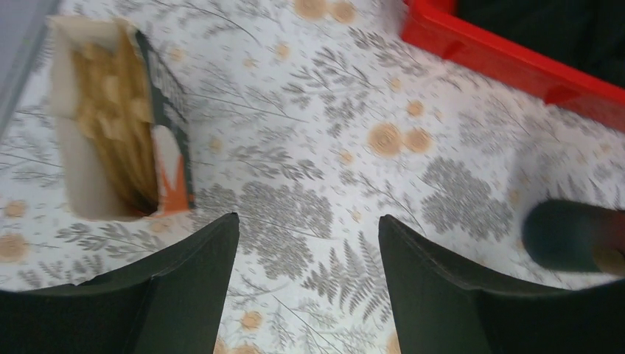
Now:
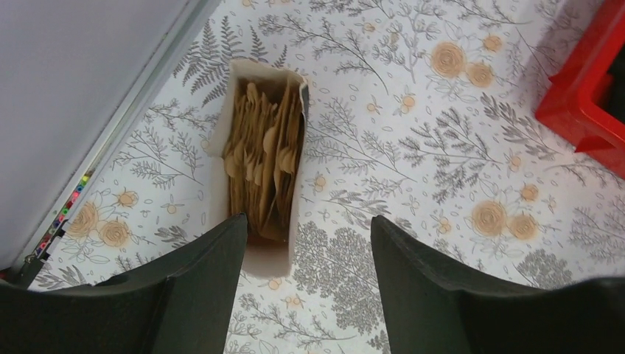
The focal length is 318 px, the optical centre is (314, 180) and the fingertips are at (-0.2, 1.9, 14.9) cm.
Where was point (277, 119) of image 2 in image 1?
[119, 70]
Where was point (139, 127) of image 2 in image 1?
[11, 133]
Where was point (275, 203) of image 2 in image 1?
[148, 158]
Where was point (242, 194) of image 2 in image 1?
[114, 157]
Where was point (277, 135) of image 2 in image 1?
[123, 85]
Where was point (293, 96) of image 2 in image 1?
[127, 44]
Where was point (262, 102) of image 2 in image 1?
[100, 57]
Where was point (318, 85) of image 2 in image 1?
[190, 53]
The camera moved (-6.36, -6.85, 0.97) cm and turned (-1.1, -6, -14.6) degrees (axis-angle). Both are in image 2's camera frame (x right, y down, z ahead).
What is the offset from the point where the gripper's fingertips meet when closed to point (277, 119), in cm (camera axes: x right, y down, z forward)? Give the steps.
In image 1: (119, 70)
Lens distortion: small
Without the rotation = (119, 70) rotated by (1.1, 6, 14.6) degrees = (193, 29)
Parallax in y = 29 - 119 = -90 px
Pixels from centre = 29 - 180 = -151 px
Depth = (focal length * move down - pixels from centre * move ahead) / parallax = (318 * (-6.85) - (-151) * 0.97) / (-90) = (-2178.3 - (-146.47)) / (-90) = -2031.83 / (-90) = 22.6 cm
Right of the camera = (x - centre x) * depth / focal length = (277 - 314) * 22.6 / 318 = -2.6 cm
Down from the camera = (y - centre y) * depth / focal length = (119 - 180) * 22.6 / 318 = -4.3 cm
From the fingertips = (right, down, depth) - fingertips = (-2.6, -4.3, 22.6) - (-0.2, 1.9, 14.9) = (-2.4, -6.2, 7.7) cm
Between the fingers? no
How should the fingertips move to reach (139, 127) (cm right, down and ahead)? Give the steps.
In image 1: (11, 133)
Lens distortion: small
Without the rotation = (11, 133) rotated by (1.1, 6, 14.6) degrees = (87, 66)
Parallax in y = 66 - 127 = -61 px
Pixels from centre = 66 - 180 = -114 px
Depth = (focal length * move down - pixels from centre * move ahead) / parallax = (318 * (-6.85) - (-114) * 0.97) / (-61) = (-2178.3 - (-110.58)) / (-61) = -2067.72 / (-61) = 33.9 cm
Right of the camera ~ -18.8 cm
Down from the camera ~ -5.6 cm
From the fingertips = (right, down, depth) - fingertips = (-18.8, -5.6, 33.9) - (-0.2, 1.9, 14.9) = (-18.6, -7.5, 19.0) cm
Between the fingers? no
